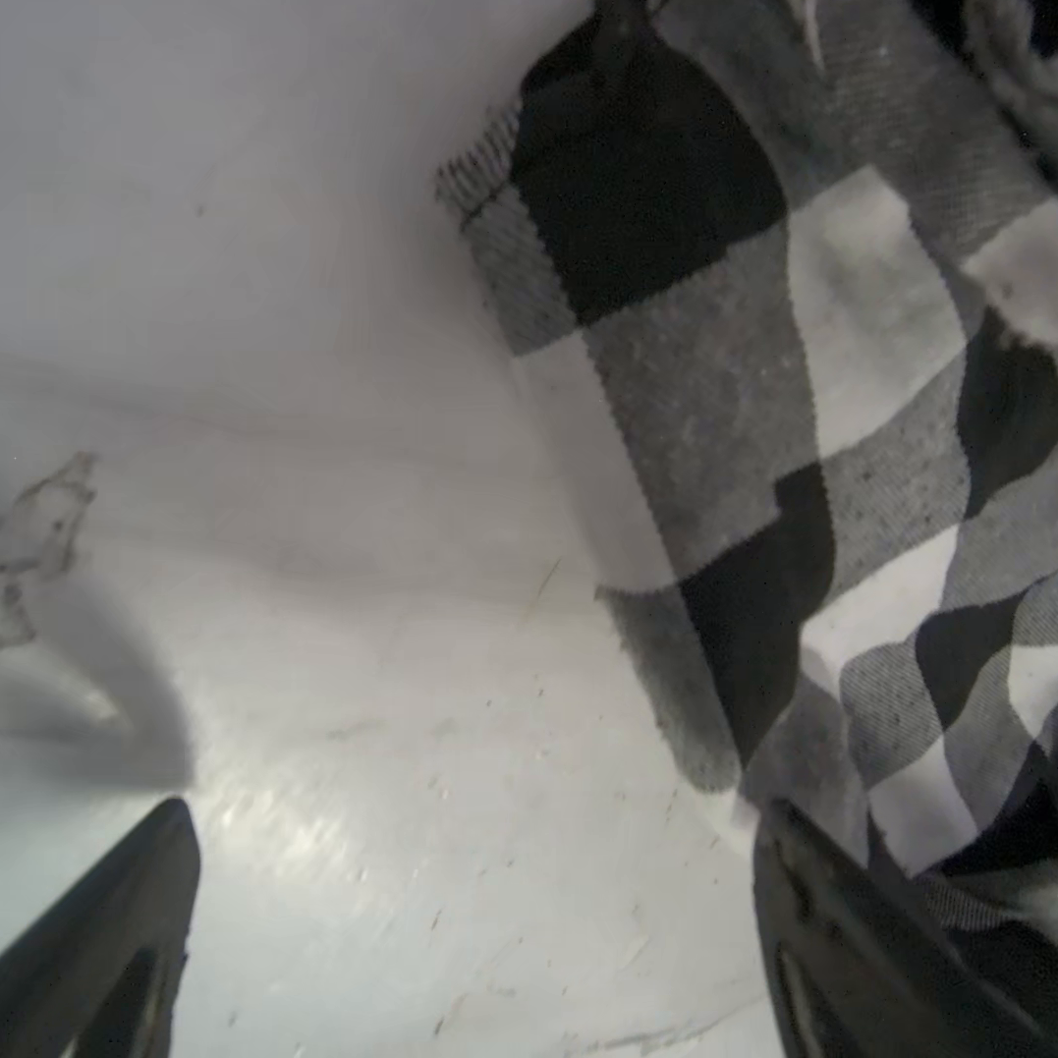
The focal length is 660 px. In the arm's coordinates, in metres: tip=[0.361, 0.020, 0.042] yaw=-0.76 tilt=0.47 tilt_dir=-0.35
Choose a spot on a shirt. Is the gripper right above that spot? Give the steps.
Shirt: pixel (883, 392)
Going straight down, the gripper lands at: (415, 727)
Error right in the picture: about 0.081 m
Error up in the picture: about 0.053 m
Picture right, in the arm's axes = (cos(yaw), sin(yaw)) = (cos(-0.76), sin(-0.76)) = (0.725, -0.689)
Picture up, in the arm's axes = (-sin(yaw), cos(yaw)) = (0.689, 0.725)
Move = error right * picture right + error up * picture up = 0.081 * (0.725, -0.689) + 0.053 * (0.689, 0.725) = (0.095, -0.017) m
New position = tip + move = (0.361, 0.020) + (0.095, -0.017) = (0.456, 0.003) m
Length of the move = sqrt(0.095^2 + (-0.017)^2) = 0.097 m
Lined up (within 0.02 m)? 0.097 >= 0.02, so no
